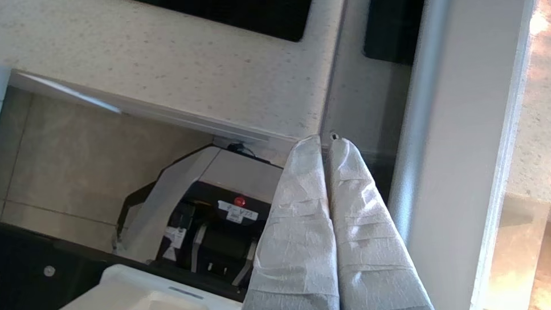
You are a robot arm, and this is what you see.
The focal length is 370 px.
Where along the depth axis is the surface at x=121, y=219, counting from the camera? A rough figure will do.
around 102 centimeters
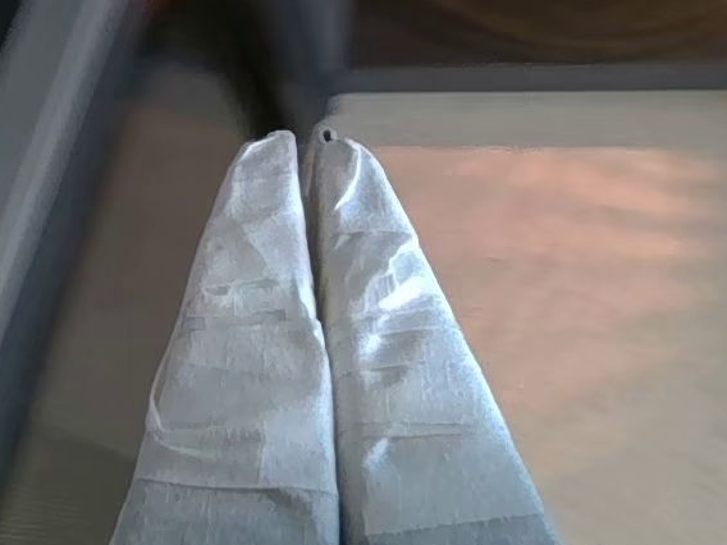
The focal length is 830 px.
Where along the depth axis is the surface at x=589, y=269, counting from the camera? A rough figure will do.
around 50 centimeters
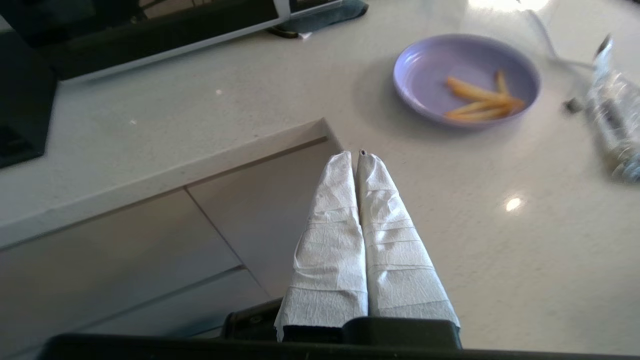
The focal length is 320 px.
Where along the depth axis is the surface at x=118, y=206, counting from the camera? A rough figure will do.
around 44 centimeters
